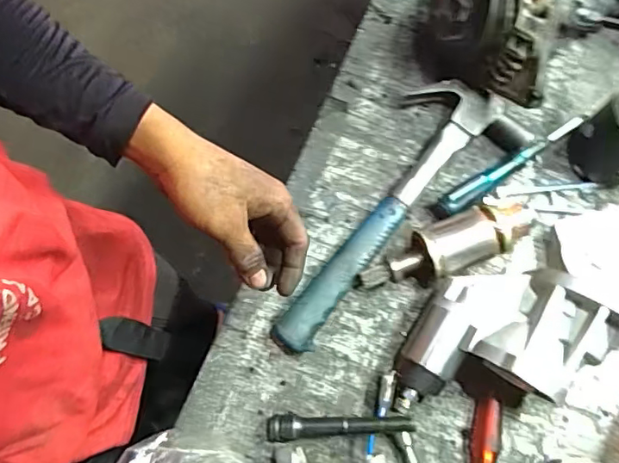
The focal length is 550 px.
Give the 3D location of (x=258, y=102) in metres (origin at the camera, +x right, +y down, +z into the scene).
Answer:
(-0.153, -0.384, 1.647)

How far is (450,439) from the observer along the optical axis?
0.521 metres

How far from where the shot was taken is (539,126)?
601 mm

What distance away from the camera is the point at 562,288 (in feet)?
1.548

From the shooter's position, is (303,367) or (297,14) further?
(297,14)

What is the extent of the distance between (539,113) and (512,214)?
142 mm

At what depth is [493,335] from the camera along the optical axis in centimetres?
47.5

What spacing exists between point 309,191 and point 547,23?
27.0 centimetres

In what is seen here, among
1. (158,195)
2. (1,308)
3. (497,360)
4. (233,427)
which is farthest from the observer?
(158,195)

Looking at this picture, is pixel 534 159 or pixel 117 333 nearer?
pixel 117 333

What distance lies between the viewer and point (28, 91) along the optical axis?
1.271 ft

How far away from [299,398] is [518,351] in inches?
8.00

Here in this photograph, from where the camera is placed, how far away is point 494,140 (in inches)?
23.35

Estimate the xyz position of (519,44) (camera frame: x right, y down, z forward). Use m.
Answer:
(0.194, -0.173, 0.510)

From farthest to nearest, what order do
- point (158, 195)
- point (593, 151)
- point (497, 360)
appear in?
point (158, 195) → point (593, 151) → point (497, 360)

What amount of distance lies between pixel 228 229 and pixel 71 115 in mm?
140

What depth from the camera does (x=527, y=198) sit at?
0.578 metres

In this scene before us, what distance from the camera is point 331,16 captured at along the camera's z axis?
1.636m

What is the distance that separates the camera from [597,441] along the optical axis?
527 mm

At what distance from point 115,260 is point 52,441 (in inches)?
6.50

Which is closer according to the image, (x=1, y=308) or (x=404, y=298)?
(x=1, y=308)

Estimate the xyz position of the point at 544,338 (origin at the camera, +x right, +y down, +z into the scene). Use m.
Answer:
(0.197, 0.090, 0.464)

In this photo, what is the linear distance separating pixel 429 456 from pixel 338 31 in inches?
53.80
